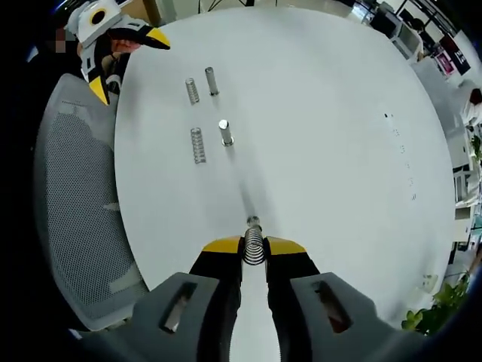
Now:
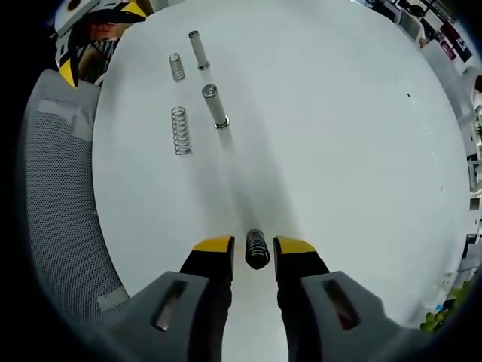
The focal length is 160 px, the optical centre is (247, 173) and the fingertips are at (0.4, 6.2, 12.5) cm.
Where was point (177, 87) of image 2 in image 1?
[193, 109]
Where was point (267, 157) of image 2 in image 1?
[262, 169]
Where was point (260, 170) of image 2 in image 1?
[259, 181]
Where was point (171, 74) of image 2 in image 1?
[188, 96]
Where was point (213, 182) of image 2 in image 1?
[222, 190]
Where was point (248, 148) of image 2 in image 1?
[248, 162]
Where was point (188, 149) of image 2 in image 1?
[203, 159]
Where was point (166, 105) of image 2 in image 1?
[185, 123]
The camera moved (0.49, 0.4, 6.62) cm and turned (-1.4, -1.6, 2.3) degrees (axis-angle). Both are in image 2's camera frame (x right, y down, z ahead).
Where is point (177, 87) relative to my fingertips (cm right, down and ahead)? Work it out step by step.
Match in image 1: (193, 109)
Lens distortion: too large to triangulate
Depth ≈ 17.6 cm
Right of the camera ≈ -9.3 cm
Down from the camera ≈ -11.3 cm
Offset = (right, down, depth) - fingertips = (-9.3, -11.3, 17.6) - (0.4, 6.2, 12.5) = (-9.7, -17.5, 5.1) cm
Would the fingertips close on that exact spot? no
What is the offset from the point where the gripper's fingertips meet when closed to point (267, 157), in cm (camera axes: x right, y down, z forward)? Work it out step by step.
Match in image 1: (262, 169)
Lens distortion: small
With the camera's turn undone = (262, 169) rotated by (1.4, 1.6, -2.3) degrees = (266, 164)
Shift in y = 164 - 157 = 7 px, too small to triangulate
Depth ≈ 15.6 cm
Right of the camera = (x - centre x) × depth / focal length = (267 - 247) × 15.6 / 160 = 1.9 cm
Down from the camera = (y - centre y) × depth / focal length = (157 - 173) × 15.6 / 160 = -1.6 cm
Offset = (right, down, depth) - fingertips = (1.9, -1.6, 15.6) - (0.4, 6.2, 12.5) = (1.5, -7.8, 3.1) cm
Would the fingertips close on that exact spot? no
